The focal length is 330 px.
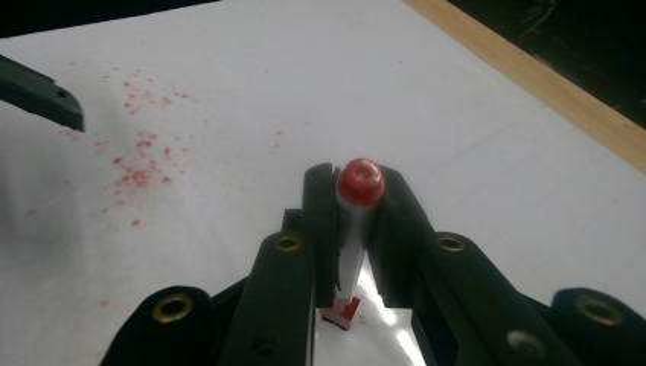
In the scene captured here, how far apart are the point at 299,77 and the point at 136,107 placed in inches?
5.10

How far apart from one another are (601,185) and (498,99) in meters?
0.105

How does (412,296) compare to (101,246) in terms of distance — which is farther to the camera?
(101,246)

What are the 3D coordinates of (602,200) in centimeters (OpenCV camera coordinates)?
(20.6, 1.3, 24.2)

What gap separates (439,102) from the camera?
11.26 inches

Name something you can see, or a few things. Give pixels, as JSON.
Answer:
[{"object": "white marker", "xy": [351, 244]}]

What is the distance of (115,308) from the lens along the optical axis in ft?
0.535

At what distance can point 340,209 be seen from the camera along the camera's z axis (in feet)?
0.297

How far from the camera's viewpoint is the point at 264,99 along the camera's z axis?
26.3 cm

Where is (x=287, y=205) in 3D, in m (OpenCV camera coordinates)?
(-0.022, 0.014, 0.209)

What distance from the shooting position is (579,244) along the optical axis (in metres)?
0.217

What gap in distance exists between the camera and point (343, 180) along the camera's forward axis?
88 millimetres

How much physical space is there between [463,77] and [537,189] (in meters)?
0.130

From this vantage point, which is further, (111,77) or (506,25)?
(506,25)

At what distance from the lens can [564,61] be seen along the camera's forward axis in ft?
5.076

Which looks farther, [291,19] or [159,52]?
[291,19]

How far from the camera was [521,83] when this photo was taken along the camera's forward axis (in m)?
0.332

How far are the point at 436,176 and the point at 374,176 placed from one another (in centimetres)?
16.4
